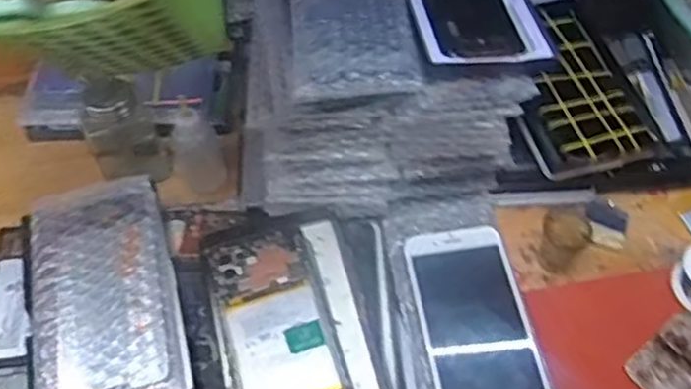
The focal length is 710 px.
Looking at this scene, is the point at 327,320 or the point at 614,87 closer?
the point at 327,320

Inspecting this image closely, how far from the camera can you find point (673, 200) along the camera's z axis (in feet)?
1.970

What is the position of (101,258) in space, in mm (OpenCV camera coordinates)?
(-173, 44, 521)

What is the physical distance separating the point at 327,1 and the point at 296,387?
27.2 centimetres

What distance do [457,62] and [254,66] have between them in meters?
0.164

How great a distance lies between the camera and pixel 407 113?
50.6 cm

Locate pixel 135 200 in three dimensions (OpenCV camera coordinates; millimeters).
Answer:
(-158, 4, 548)

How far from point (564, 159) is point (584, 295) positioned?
0.103 m

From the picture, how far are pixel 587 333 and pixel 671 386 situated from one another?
6.3cm

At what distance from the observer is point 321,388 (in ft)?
1.546

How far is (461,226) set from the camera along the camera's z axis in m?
0.564

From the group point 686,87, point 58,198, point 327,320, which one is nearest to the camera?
point 327,320

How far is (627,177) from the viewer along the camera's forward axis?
1.988ft

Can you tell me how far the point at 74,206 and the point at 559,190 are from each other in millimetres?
387

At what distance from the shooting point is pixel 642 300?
0.540m

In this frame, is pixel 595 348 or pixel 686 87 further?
pixel 686 87

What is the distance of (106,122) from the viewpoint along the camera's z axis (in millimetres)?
576

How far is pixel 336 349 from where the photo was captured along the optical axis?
493mm

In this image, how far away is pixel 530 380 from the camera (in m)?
0.494

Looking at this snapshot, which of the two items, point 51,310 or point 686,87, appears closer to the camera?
point 51,310

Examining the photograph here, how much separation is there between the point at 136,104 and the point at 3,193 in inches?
6.30

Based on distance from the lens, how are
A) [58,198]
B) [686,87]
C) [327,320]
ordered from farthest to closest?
[686,87] → [58,198] → [327,320]

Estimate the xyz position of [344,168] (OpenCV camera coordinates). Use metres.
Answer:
(-0.001, -0.021, 0.546)
